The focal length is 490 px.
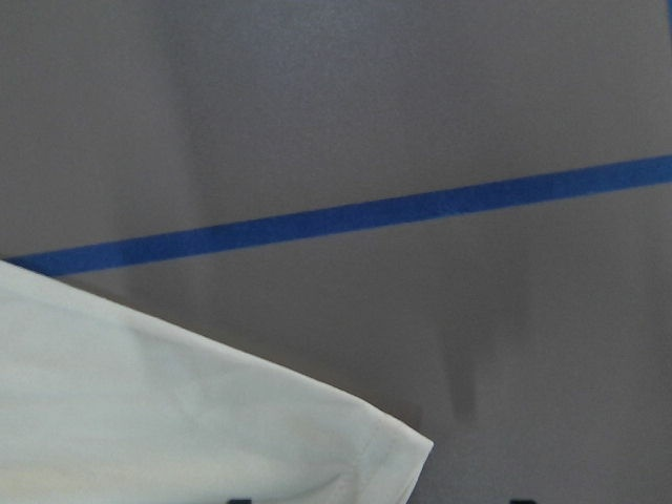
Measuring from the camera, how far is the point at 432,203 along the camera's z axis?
0.595 feet

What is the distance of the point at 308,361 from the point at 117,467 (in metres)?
0.083

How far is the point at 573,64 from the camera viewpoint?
0.584 feet

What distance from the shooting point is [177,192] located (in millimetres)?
184

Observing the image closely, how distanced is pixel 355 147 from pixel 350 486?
12.7 cm

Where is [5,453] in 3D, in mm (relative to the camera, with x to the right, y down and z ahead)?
(-128, 78, 186)

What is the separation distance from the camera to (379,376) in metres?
0.185

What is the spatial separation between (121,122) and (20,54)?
0.047 m

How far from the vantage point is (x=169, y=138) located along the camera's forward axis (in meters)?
0.183

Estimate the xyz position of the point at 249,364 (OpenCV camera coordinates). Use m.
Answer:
(-0.033, 0.043, 0.183)

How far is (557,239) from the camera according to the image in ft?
0.593

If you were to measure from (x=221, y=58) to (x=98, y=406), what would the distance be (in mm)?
140

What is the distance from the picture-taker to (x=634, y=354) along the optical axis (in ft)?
0.596

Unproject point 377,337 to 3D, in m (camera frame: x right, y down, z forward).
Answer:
(0.015, 0.033, 0.184)

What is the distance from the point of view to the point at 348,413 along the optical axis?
181mm

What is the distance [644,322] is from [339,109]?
139mm

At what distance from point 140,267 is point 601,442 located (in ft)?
0.614

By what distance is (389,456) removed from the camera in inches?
7.03
